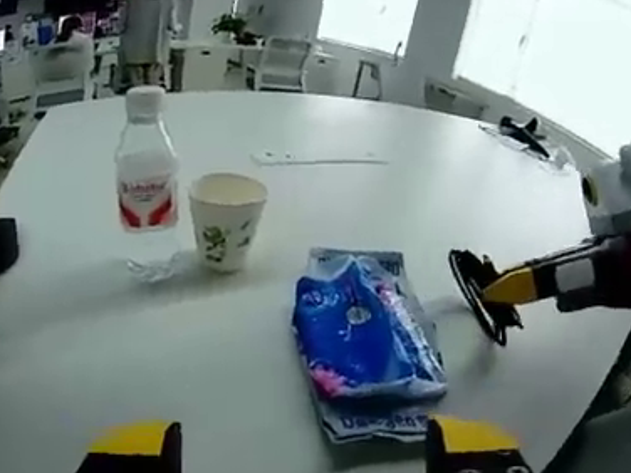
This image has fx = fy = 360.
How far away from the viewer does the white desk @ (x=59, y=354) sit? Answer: 0.22 m.
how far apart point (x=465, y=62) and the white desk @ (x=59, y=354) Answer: 3.31 m.
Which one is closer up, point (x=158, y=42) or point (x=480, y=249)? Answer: Point (x=480, y=249).
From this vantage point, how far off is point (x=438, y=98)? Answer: 2.28 m.
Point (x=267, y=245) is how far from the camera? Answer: 0.39 m.
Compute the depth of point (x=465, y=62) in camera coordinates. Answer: 2.66 m.
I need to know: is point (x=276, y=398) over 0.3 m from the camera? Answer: No.
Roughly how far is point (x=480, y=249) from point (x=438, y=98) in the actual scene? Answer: 2.15 m.
